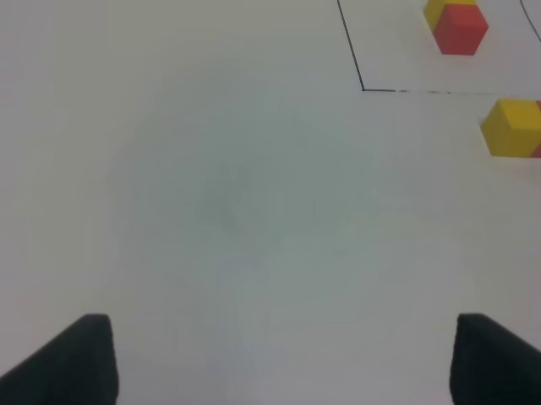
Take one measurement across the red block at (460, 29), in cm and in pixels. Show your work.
Actual size ≈ 5.7 cm
Edge pixels: (435, 28), (486, 31)
Apparent size = √((486 − 435)² + (31 − 28)²) = 51 px
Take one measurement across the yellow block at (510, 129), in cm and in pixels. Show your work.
Actual size ≈ 5.4 cm
Edge pixels: (510, 99), (510, 156)
Apparent size = 156 − 99 = 57 px
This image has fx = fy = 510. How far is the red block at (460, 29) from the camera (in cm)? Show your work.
Distance from the camera = focal length × actual size ÷ apparent size = 510 × 5.7 ÷ 51 = 57.0 cm
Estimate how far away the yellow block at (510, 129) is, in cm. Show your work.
Distance from the camera = focal length × actual size ÷ apparent size = 510 × 5.4 ÷ 57 = 48.3 cm
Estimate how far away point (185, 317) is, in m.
0.365
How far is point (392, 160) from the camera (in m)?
0.483
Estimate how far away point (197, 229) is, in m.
0.410
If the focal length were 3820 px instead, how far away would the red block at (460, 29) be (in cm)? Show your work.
Distance from the camera = focal length × actual size ÷ apparent size = 3820 × 5.7 ÷ 51 = 426.9 cm
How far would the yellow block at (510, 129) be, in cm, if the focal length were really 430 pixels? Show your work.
Distance from the camera = focal length × actual size ÷ apparent size = 430 × 5.4 ÷ 57 = 40.7 cm
